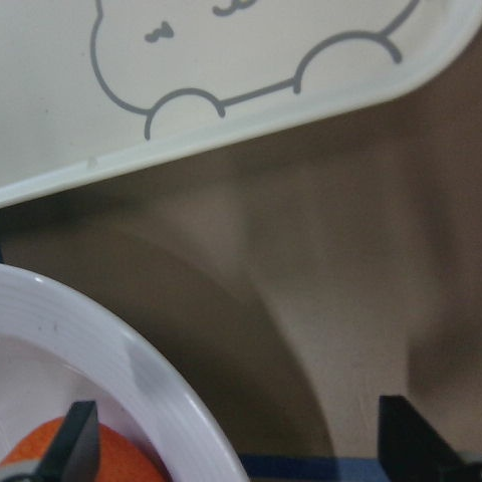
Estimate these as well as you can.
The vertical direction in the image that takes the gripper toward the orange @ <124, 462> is down.
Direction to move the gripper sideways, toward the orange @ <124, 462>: left.
